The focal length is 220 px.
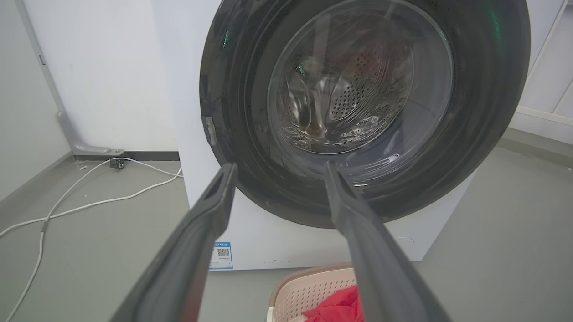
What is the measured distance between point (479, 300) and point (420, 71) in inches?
25.01

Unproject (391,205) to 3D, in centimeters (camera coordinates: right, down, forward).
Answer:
(20.9, 8.8, 44.4)

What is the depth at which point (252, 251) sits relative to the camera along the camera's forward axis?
558 mm

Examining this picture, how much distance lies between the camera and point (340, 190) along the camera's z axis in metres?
0.083

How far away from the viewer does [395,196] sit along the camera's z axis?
0.439 meters

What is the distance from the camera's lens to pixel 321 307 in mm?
502

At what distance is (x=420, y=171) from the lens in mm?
420

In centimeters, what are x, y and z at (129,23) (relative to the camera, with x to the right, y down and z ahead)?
(-55.1, -48.3, 74.4)

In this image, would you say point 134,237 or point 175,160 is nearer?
point 134,237

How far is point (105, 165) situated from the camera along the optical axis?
1037 millimetres

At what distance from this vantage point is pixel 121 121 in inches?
37.83

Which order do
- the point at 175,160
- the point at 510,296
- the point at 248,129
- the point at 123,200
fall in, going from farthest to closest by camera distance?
the point at 175,160
the point at 123,200
the point at 510,296
the point at 248,129

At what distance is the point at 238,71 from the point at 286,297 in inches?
17.59

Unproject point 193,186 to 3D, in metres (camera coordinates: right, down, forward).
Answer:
(-0.182, 0.049, 0.436)

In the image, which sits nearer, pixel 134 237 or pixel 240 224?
pixel 240 224

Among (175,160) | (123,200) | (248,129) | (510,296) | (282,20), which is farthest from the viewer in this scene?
(175,160)

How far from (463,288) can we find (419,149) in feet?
1.608

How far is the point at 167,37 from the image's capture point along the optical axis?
0.292 meters

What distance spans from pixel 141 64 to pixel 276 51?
781mm

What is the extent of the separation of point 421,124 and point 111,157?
1.248 metres

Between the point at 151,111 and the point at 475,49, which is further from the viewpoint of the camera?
the point at 151,111

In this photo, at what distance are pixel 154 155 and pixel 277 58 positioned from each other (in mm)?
982

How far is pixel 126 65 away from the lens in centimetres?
82.9
